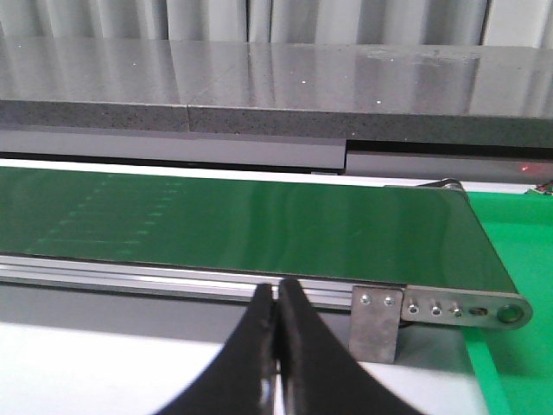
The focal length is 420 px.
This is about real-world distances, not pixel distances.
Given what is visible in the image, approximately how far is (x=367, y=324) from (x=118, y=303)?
222 millimetres

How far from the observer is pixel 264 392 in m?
0.067

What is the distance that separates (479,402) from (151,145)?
1.724 ft

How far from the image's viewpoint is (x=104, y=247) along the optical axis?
0.333m

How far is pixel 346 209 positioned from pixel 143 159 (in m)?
0.390

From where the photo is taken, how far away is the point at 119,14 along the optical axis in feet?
3.827

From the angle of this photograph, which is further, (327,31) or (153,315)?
(327,31)

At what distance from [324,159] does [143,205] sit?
29.3cm

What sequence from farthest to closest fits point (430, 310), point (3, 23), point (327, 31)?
point (3, 23) → point (327, 31) → point (430, 310)

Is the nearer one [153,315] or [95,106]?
[153,315]

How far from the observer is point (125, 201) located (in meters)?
0.399

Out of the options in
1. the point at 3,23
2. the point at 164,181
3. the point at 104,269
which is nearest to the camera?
the point at 104,269

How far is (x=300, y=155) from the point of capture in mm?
609

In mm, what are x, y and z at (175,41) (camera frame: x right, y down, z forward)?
(-282, -427, 1156)

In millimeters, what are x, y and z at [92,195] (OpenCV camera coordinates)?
(-180, -3, 409)

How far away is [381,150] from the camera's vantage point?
0.593 m

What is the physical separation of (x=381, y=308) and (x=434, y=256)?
60mm

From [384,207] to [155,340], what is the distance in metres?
0.225

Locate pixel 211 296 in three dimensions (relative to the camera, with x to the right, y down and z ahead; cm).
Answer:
(-5.2, 7.3, 31.8)

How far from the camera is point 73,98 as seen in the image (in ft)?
2.026

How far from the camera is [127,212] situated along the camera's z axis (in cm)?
38.1

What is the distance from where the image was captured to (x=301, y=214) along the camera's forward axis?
0.373 meters

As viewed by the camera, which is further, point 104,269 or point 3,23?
point 3,23
